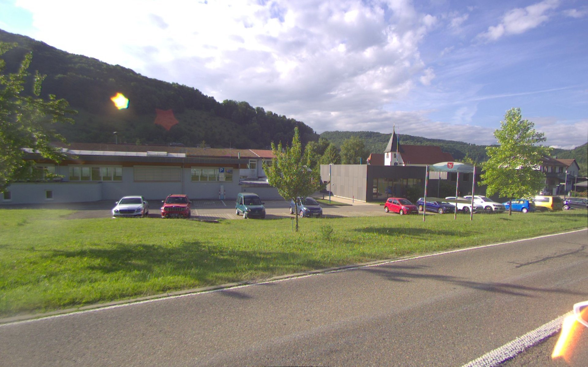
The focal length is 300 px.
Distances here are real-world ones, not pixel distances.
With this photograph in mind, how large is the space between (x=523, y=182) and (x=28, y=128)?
28378 mm

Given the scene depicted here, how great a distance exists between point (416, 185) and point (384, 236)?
116 ft

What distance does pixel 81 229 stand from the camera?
11892 millimetres

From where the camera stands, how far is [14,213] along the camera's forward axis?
62.6 ft

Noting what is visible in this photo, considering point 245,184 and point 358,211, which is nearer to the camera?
point 358,211

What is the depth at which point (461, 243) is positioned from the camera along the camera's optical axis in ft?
26.5

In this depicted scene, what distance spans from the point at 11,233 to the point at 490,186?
93.8ft

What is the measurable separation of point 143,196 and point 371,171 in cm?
2901

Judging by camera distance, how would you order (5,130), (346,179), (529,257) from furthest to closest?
(346,179), (5,130), (529,257)

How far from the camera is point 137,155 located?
32716 millimetres

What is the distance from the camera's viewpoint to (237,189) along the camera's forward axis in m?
37.7

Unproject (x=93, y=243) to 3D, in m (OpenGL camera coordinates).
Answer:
(-5.95, -1.64, -8.86)

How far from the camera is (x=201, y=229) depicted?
13.5m

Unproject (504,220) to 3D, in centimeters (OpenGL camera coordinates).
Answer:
(1072, -174, -1550)

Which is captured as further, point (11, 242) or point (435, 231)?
point (435, 231)

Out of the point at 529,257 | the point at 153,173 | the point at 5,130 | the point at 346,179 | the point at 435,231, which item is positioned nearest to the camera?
the point at 529,257

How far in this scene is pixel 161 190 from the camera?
114 ft

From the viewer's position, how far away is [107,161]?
1283 inches

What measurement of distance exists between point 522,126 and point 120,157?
37.2 meters

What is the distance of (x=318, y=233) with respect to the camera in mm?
10136

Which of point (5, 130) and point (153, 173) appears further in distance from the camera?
point (153, 173)

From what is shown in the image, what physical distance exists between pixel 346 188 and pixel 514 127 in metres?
25.5

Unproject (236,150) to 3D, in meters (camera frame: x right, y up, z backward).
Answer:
(-11.58, 6.58, -58.52)
